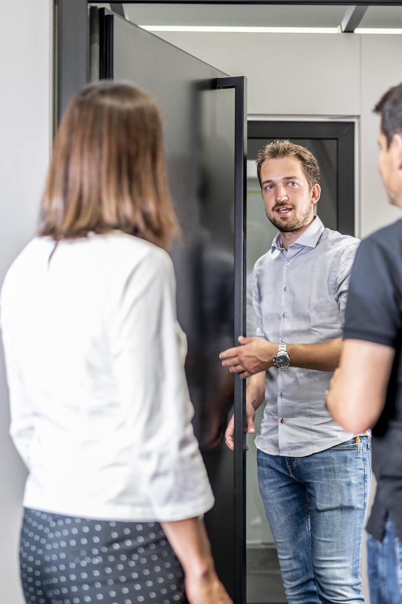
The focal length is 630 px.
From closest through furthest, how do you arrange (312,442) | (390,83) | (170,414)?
(170,414), (312,442), (390,83)

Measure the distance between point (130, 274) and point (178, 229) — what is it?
174 mm

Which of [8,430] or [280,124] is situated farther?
[280,124]

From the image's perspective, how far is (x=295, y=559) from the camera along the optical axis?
6.43ft

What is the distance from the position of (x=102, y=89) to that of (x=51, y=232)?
0.76 feet

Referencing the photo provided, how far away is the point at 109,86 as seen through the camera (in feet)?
3.20

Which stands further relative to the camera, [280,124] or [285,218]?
[280,124]

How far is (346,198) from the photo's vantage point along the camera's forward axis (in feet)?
9.24

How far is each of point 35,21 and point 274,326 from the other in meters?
1.13

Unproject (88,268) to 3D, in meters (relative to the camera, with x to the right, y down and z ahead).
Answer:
(-0.16, -0.05, 0.90)

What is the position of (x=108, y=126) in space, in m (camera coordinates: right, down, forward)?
(-0.14, -0.26, 0.94)

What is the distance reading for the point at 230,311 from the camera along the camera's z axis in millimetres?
1805

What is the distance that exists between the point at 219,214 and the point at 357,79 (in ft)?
4.35

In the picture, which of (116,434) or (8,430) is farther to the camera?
(8,430)

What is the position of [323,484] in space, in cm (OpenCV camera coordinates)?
(37, 54, 185)

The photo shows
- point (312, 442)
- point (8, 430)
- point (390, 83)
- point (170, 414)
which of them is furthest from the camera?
point (390, 83)

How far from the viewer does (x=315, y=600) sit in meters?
1.94

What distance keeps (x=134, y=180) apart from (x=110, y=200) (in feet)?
0.16

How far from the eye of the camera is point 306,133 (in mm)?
2797

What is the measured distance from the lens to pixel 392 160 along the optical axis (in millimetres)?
1065

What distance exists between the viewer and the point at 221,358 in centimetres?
176

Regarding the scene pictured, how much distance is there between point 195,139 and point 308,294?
0.62 metres

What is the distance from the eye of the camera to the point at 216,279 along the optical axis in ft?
5.87
